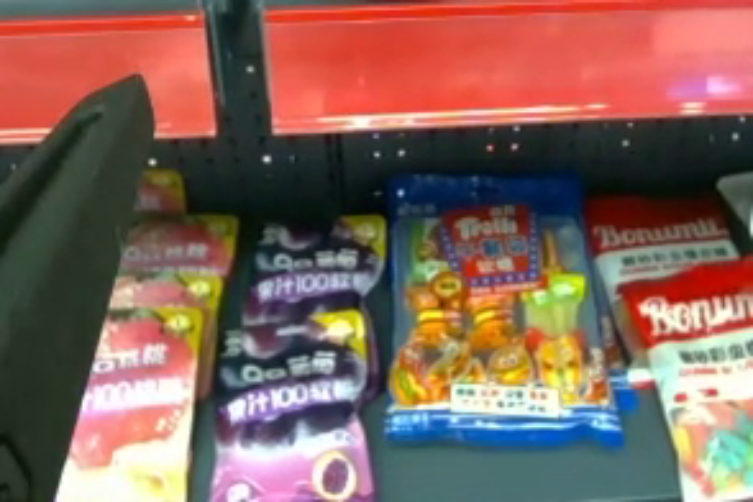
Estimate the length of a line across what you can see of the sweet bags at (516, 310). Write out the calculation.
Physical span ~ 15.4 cm
Endpoints: (392, 308), (597, 312)
Apparent span = sqrt((597 - 392)**2 + (312 - 308)**2) = 205 px
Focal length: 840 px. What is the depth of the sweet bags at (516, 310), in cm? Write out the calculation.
Distance from the camera = focal length * physical span / apparent span = 840 * 15.4 / 205 = 63.1 cm
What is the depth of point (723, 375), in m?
0.60
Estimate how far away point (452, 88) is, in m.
0.27
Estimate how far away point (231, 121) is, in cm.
28.2
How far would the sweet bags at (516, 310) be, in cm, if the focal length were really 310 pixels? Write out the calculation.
Distance from the camera = focal length * physical span / apparent span = 310 * 15.4 / 205 = 23.3 cm
